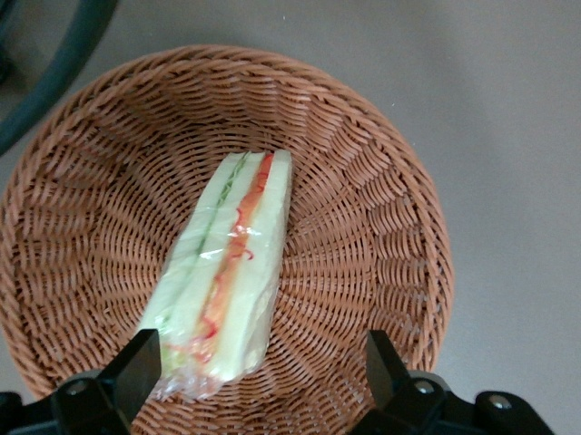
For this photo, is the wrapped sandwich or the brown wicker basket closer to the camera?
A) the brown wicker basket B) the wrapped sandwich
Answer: B
